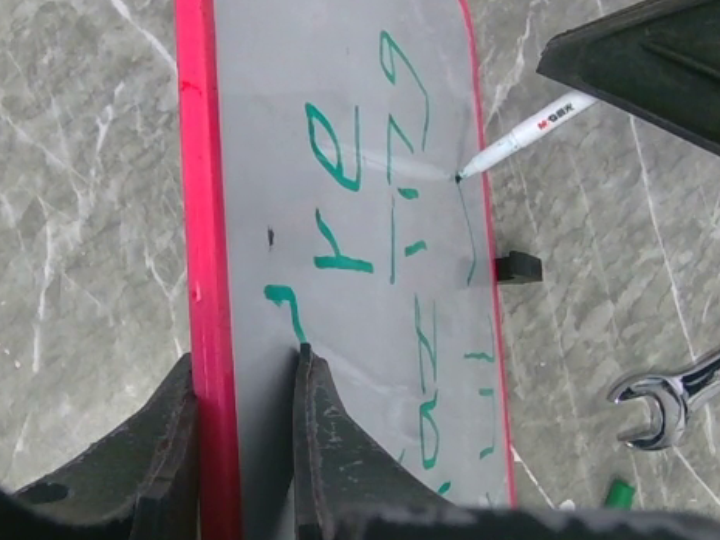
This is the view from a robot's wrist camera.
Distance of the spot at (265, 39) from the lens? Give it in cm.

Looks like 14.3cm.

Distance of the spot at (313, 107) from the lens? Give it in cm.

Looks like 16.3cm.

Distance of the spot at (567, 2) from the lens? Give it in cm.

Looks like 42.4cm.

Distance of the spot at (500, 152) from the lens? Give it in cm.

Looks like 30.7cm.

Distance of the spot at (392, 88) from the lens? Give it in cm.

Looks like 22.6cm.

